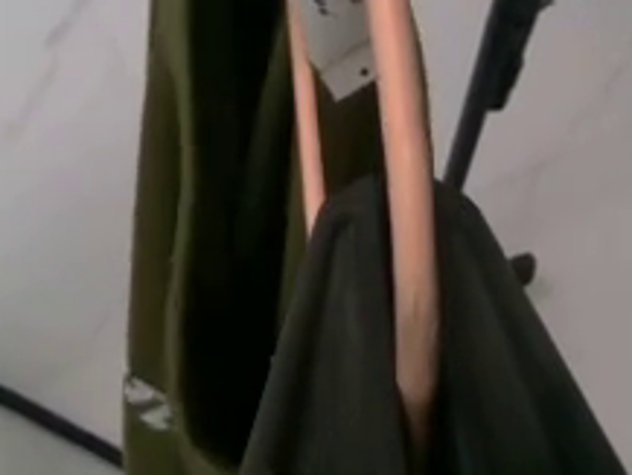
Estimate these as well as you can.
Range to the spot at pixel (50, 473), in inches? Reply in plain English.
The distance between the lens and the spot at pixel (50, 473) is 44.0 in.
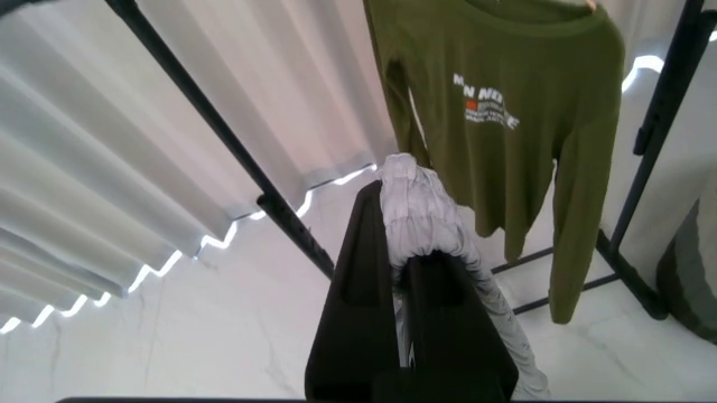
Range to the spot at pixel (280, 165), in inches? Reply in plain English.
The distance between the lens and the spot at pixel (280, 165) is 57.7 in.
